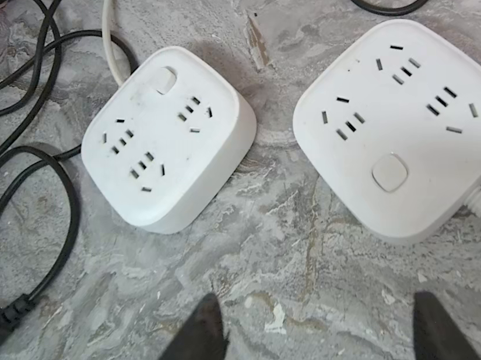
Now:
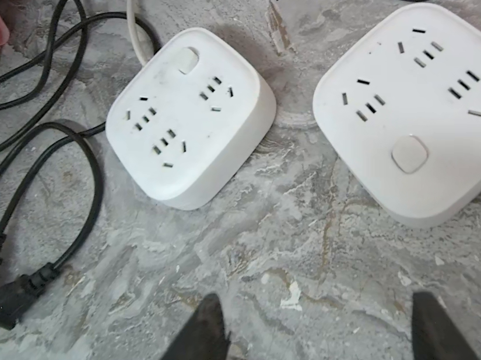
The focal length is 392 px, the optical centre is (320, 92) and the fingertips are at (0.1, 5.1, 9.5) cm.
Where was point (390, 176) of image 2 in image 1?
[371, 195]
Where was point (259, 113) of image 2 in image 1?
[239, 133]
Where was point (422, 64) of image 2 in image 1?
[401, 81]
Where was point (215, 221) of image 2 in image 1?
[196, 244]
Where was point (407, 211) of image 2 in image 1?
[389, 229]
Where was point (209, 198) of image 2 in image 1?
[190, 221]
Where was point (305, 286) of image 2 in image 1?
[289, 309]
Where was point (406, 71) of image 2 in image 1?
[384, 89]
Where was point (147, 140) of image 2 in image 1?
[125, 164]
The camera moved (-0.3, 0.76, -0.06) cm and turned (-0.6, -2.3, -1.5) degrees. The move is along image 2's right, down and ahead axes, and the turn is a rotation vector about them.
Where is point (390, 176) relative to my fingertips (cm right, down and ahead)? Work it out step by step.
In image 1: (371, 195)
Lens distortion: small, but non-square pixels can throw off triangulation
Depth ≈ 19.5 cm
Right of the camera ≈ 3.5 cm
Down from the camera ≈ 3.9 cm
Offset = (right, down, depth) - fingertips = (3.5, 3.9, 19.5) - (0.1, 5.1, 9.5) = (3.4, -1.2, 10.0) cm
Would closing now pinch that exact spot? no
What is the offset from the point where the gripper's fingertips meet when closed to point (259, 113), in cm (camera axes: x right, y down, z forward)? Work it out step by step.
In image 1: (239, 133)
Lens distortion: small, but non-square pixels can throw off triangulation
Depth ≈ 24.4 cm
Right of the camera = (x - centre x) · depth / focal length = (259 - 320) · 24.4 / 392 = -3.8 cm
Down from the camera = (y - centre y) · depth / focal length = (113 - 92) · 24.4 / 392 = 1.3 cm
Offset = (right, down, depth) - fingertips = (-3.8, 1.3, 24.4) - (0.1, 5.1, 9.5) = (-3.9, -3.8, 14.9) cm
Would closing now pinch that exact spot? no
